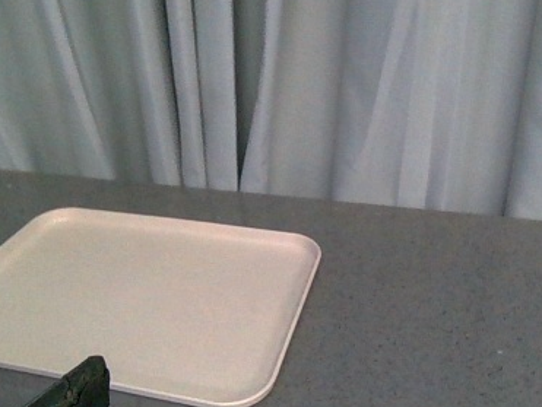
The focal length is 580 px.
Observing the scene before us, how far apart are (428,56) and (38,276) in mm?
422

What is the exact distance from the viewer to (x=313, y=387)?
16.45 inches

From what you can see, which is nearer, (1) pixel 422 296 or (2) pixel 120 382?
(2) pixel 120 382

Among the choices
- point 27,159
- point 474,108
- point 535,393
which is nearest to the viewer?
point 535,393

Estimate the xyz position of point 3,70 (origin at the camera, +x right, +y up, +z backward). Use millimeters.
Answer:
(-318, 158, -723)

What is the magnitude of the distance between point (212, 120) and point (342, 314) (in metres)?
0.281

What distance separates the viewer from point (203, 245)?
0.600 meters

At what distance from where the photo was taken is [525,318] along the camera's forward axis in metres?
0.475

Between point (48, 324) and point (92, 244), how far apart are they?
129 mm

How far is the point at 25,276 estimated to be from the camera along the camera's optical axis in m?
0.558

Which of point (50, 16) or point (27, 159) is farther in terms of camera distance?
point (27, 159)

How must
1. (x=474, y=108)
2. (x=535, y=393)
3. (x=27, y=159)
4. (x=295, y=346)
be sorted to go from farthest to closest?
(x=27, y=159)
(x=474, y=108)
(x=295, y=346)
(x=535, y=393)

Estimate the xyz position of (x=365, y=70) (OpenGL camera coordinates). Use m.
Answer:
(0.094, 0.130, -0.578)

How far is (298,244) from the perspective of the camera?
23.06 inches

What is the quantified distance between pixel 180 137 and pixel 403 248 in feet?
0.952

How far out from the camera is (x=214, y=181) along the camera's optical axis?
705 millimetres

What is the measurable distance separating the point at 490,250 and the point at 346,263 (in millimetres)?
148

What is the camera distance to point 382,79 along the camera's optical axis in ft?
1.868

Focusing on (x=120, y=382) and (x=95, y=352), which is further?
(x=95, y=352)

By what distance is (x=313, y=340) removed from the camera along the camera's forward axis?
464 millimetres

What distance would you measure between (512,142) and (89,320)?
44.4 cm

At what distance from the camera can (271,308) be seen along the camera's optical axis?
0.503 meters

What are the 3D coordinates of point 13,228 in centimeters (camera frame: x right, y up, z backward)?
(-27.9, -2.8, -64.7)
